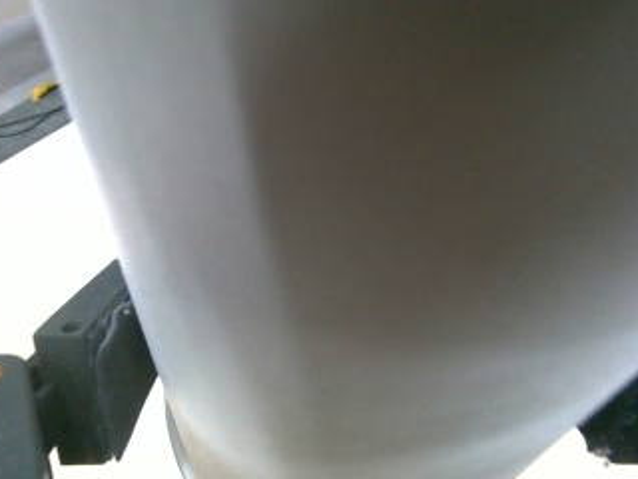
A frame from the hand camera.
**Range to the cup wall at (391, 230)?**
~4.5cm

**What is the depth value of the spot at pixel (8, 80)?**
~140.6cm

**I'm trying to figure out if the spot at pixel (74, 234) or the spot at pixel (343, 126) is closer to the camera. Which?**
the spot at pixel (343, 126)

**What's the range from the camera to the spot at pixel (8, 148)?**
~124.2cm

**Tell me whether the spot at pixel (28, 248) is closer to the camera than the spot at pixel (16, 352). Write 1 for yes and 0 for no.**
0

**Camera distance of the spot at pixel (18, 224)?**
~37.0cm

